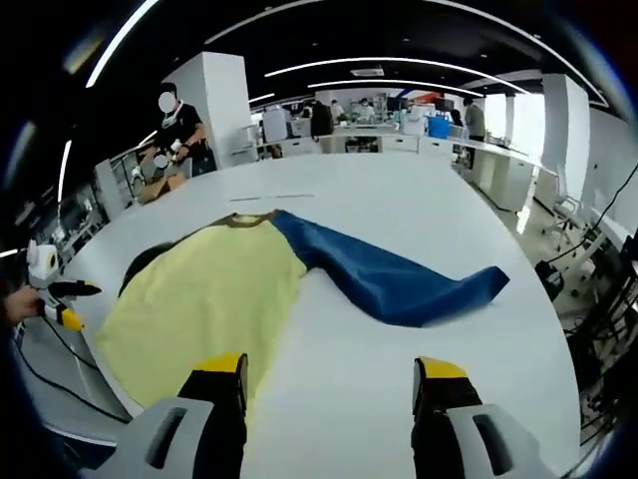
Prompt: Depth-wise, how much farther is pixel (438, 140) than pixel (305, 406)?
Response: About 163.5 cm.

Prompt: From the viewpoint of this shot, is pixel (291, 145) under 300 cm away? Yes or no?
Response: Yes.

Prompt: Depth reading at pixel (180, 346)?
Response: About 19.0 cm.

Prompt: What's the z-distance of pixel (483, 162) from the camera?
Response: About 222.5 cm.

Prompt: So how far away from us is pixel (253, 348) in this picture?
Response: About 18.7 cm.

